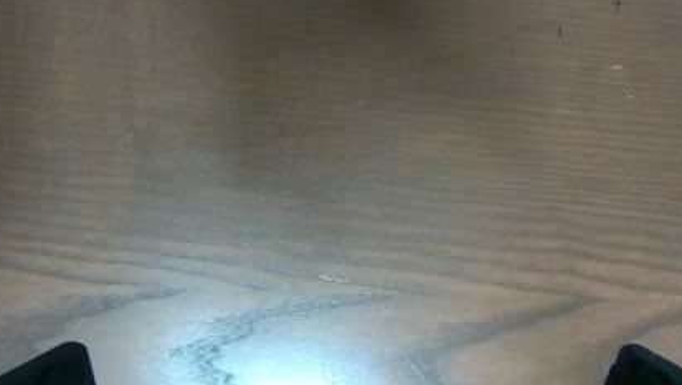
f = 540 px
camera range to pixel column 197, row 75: 26.9 centimetres
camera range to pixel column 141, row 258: 26.7 centimetres
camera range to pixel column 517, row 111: 28.8 centimetres
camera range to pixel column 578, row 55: 29.2 centimetres
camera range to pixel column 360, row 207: 27.9 centimetres
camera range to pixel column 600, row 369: 29.5 centimetres
